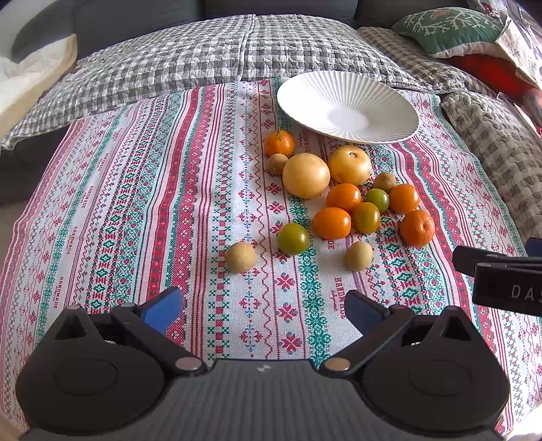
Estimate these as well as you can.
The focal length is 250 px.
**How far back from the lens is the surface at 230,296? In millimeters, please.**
211mm

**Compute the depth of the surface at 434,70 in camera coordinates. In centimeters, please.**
37.4cm

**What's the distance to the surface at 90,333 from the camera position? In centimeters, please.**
6.5cm

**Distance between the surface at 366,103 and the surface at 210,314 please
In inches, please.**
15.0in

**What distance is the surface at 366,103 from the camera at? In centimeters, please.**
35.1cm

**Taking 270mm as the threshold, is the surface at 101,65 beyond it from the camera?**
yes

